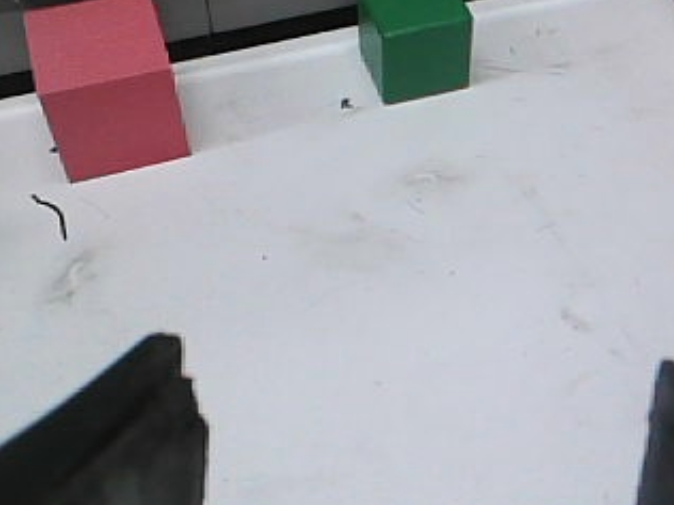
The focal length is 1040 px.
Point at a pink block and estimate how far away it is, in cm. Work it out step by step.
Position in the image: (97, 54)
Endpoints: (87, 3), (124, 169)
Size in pixels = √((124 - 87)² + (169 - 3)²) = 170 px
True size ≈ 8.2 cm
Depth = focal length × true size / size in pixels = 1040 × 8.2 / 170 = 50.2 cm
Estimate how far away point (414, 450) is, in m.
0.42
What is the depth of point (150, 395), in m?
0.10
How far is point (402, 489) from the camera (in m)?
0.41
